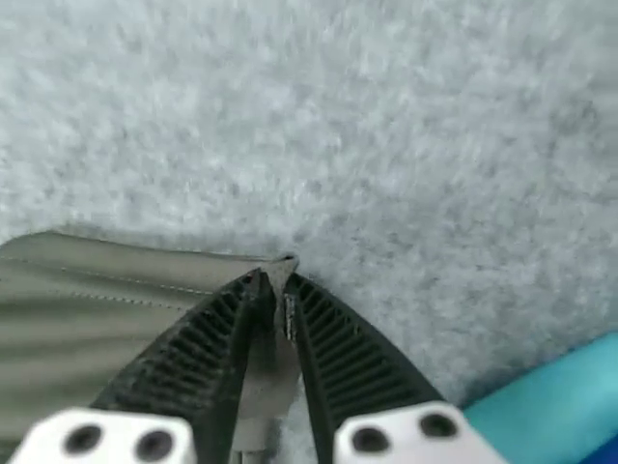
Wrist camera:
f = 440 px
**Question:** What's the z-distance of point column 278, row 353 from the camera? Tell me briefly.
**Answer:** The z-distance from the camera to point column 278, row 353 is 0.133 m.

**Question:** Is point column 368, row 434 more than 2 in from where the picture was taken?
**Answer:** Yes

